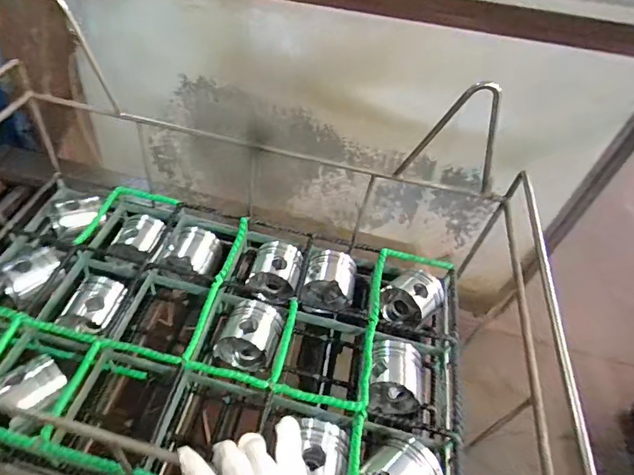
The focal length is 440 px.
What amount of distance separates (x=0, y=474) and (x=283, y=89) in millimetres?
1094

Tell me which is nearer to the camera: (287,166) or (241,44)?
(241,44)

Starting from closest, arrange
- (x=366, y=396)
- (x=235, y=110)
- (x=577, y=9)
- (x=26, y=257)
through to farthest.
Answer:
1. (x=366, y=396)
2. (x=26, y=257)
3. (x=577, y=9)
4. (x=235, y=110)

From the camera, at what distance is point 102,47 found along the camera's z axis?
122.8cm

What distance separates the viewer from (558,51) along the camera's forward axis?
3.923 feet

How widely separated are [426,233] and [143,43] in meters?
1.066

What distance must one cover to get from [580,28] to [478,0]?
0.790 ft

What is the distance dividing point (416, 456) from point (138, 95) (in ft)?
4.066

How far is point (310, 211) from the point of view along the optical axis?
1.537 m

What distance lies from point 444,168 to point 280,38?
628 mm

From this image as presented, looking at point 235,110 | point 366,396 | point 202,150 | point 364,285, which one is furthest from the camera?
point 202,150

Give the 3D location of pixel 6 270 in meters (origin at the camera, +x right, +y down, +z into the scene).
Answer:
(-0.502, 0.053, 0.668)

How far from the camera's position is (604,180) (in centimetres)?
133.9

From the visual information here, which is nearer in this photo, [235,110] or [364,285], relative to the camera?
[364,285]

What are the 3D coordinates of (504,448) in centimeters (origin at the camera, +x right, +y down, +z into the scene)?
(47.0, 54.0, 115.6)

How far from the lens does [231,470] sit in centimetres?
36.2

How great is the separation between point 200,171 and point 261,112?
0.352m

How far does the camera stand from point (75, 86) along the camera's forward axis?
41.40 inches

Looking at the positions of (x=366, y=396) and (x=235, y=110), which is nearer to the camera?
(x=366, y=396)

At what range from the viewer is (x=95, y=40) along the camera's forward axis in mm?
1211

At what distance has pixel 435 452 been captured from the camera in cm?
64.2

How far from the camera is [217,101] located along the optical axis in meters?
1.335

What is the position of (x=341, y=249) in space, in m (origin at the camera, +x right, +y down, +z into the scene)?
(0.044, 0.023, 0.848)
